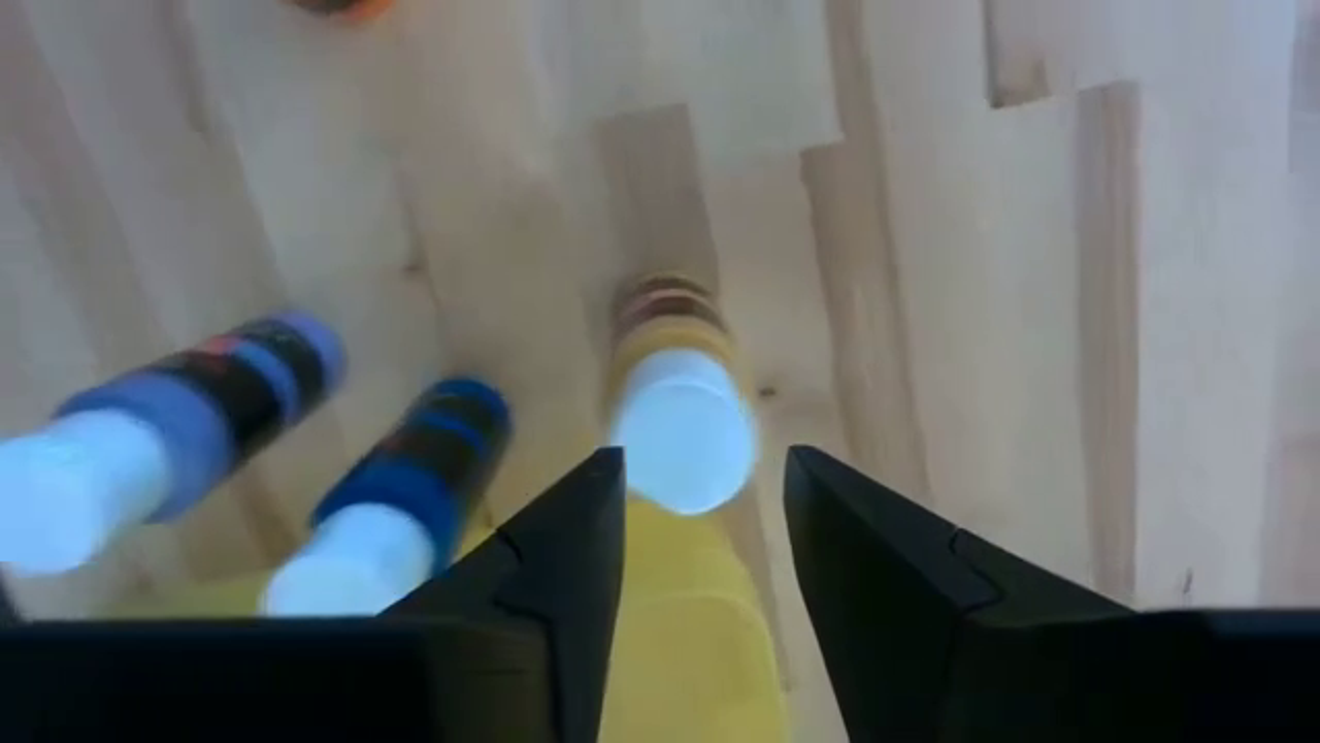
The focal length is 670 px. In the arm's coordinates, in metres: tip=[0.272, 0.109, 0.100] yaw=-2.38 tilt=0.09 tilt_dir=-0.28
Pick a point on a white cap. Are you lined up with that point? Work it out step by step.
White cap: at (681, 430)
Spot straight below the gripper: (718, 452)
Offset right in the picture ≈ -0.006 m
Offset up in the picture ≈ 0.005 m
Picture right, in the arm's axes = (cos(yaw), sin(yaw)) = (cos(-2.38), sin(-2.38)) = (-0.724, -0.690)
Picture up, in the arm's axes = (-sin(yaw), cos(yaw)) = (0.690, -0.724)
Move = offset right · picture right + offset up · picture up = -0.006 · (-0.724, -0.690) + 0.005 · (0.690, -0.724) = (0.008, 0.001) m
Goal = tip + move = (0.272, 0.109) + (0.008, 0.001) = (0.280, 0.110) m
Length of the move = √(0.008² + 0.001²) = 0.008 m
Lined up (within 0.02 m)? 0.008 < 0.02, so yes
